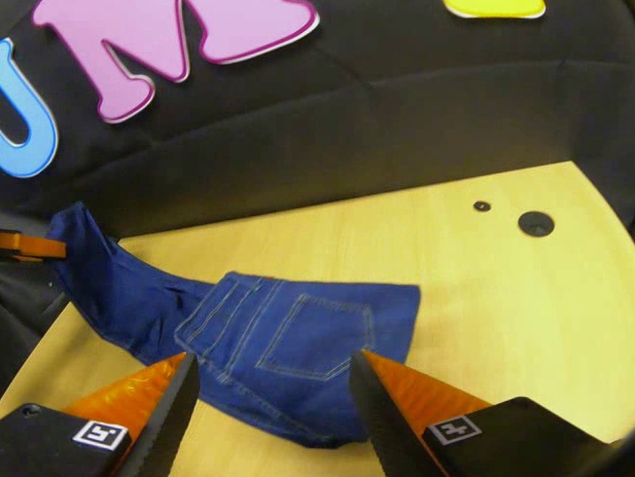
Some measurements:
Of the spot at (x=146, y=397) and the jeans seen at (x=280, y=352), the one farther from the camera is the jeans seen at (x=280, y=352).
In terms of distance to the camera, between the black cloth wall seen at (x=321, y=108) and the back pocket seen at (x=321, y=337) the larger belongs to the black cloth wall.
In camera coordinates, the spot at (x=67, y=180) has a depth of 19.2 in.
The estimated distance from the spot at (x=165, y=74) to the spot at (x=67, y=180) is 14.7 in.
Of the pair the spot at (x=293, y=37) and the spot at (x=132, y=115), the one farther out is the spot at (x=132, y=115).
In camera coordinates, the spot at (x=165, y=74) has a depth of 13.2 in.
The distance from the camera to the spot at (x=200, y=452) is 10.8 in.
